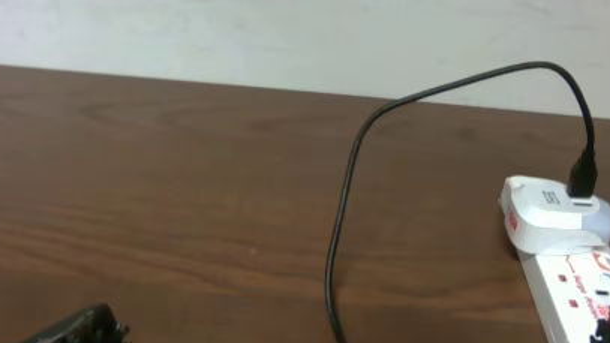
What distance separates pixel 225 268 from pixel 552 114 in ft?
1.458

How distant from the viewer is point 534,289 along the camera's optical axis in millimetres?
313

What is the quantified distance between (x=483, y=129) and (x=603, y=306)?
0.288 m

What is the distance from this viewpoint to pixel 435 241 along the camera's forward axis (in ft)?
1.195

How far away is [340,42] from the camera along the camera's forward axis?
0.581 m

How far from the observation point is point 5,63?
668 mm

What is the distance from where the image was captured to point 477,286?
32.3cm

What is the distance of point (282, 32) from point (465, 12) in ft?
0.706

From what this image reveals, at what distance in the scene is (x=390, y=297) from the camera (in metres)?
0.318

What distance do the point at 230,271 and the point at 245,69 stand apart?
341 millimetres

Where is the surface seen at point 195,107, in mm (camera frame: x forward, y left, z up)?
(570, 123, 74)

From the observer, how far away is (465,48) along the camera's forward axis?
0.560m

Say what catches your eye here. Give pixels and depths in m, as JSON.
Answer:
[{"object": "socket", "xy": [577, 306], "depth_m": 0.275}]

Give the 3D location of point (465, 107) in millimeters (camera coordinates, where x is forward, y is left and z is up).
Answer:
(581, -198, 79)

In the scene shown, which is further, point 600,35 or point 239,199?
point 600,35

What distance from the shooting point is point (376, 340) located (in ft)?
0.945

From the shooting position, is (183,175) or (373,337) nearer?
(373,337)

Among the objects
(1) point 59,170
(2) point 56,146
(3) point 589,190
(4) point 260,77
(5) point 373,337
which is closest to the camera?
(5) point 373,337
